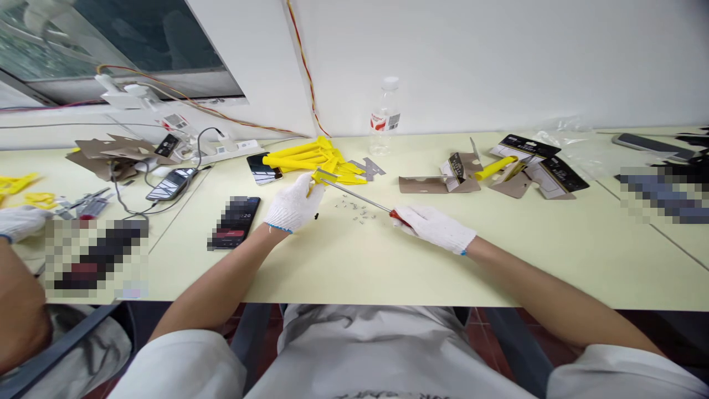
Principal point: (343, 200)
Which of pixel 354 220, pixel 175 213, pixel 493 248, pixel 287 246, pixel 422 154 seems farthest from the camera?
pixel 422 154

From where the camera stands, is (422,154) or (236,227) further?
(422,154)

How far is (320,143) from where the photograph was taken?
52.9 cm

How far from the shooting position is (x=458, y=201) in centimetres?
40.3

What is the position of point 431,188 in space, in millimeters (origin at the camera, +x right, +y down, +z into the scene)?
(219, -38, 438)

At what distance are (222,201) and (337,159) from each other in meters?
0.329

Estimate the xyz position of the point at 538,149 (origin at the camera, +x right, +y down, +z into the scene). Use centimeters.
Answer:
(47.5, -16.5, 42.9)

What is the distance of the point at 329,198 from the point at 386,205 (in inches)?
5.41

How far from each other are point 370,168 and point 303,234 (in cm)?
29.4

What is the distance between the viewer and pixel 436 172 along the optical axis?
1.578 ft

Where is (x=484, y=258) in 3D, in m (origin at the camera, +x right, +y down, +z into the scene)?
(0.196, 0.108, 0.245)

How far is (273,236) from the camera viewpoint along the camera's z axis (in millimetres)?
284

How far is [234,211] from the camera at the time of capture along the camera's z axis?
396mm

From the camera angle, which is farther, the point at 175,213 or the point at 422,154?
the point at 422,154

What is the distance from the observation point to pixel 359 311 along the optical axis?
1.138 feet

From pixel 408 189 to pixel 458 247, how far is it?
22.3 centimetres

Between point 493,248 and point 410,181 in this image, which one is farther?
point 410,181

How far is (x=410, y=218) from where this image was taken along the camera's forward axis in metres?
0.292

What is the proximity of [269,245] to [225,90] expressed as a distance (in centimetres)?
69.3

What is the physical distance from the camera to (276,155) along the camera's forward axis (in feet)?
1.600

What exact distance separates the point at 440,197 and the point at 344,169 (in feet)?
0.850

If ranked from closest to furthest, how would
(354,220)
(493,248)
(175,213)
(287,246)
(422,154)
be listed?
(493,248), (287,246), (354,220), (175,213), (422,154)

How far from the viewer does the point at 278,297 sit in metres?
0.313
